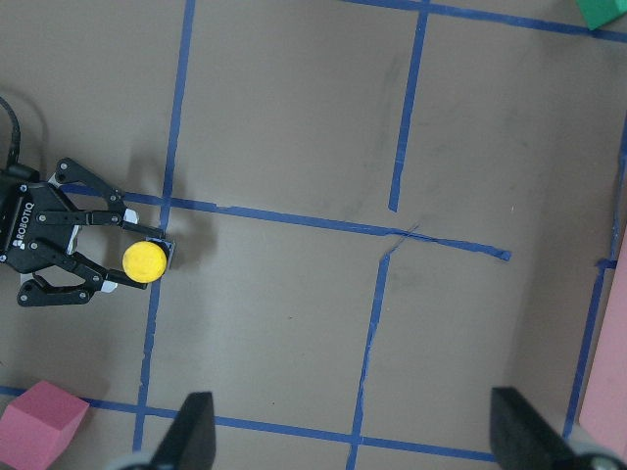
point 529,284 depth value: 20 in.
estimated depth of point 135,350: 20 in.
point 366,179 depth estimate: 19 in.
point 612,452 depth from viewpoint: 17 in.
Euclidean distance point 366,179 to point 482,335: 8 in.
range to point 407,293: 20 in.
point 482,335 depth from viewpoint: 20 in.
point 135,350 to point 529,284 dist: 17 in.
